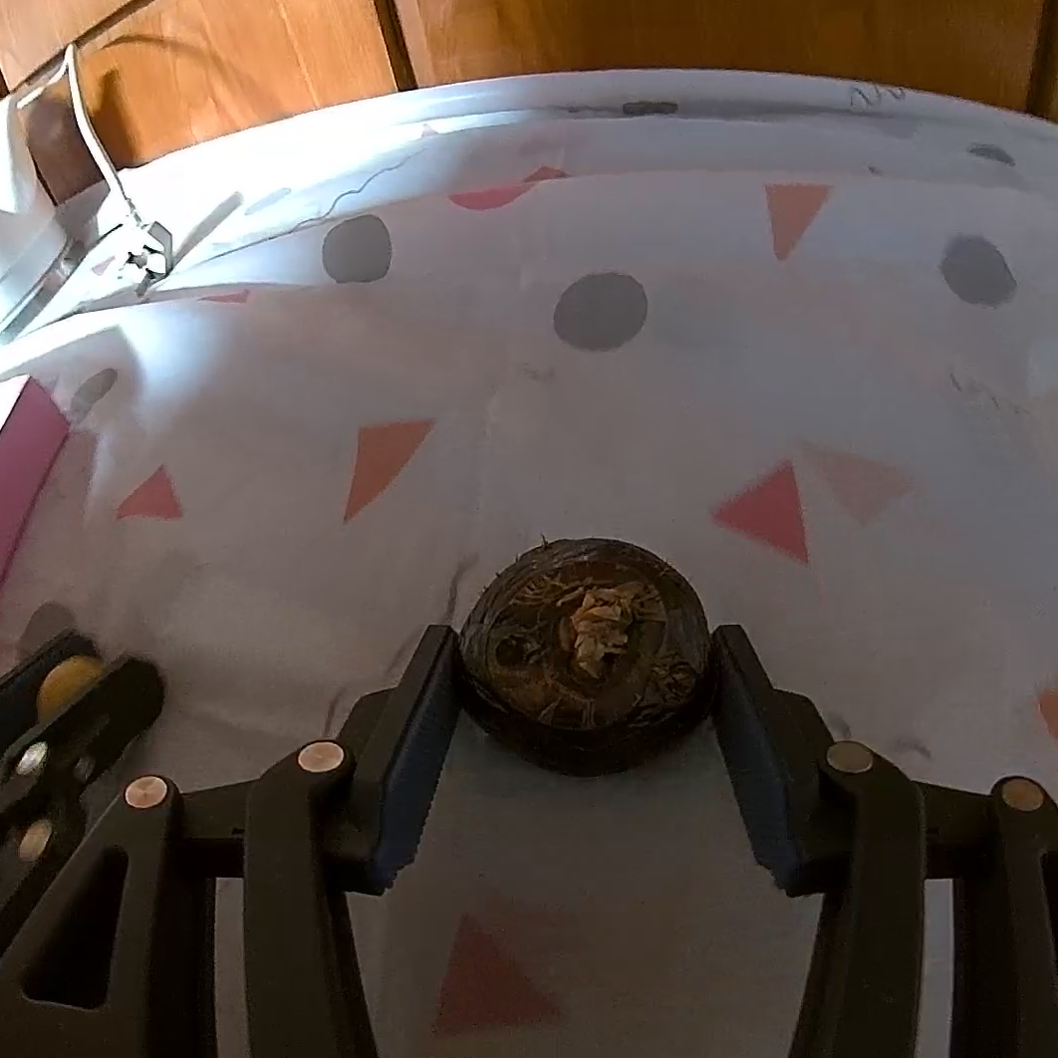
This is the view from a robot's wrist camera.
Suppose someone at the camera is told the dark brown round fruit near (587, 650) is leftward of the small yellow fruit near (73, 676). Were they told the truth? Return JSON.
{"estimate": "no"}

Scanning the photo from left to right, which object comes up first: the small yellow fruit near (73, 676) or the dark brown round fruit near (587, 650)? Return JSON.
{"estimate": "the small yellow fruit"}

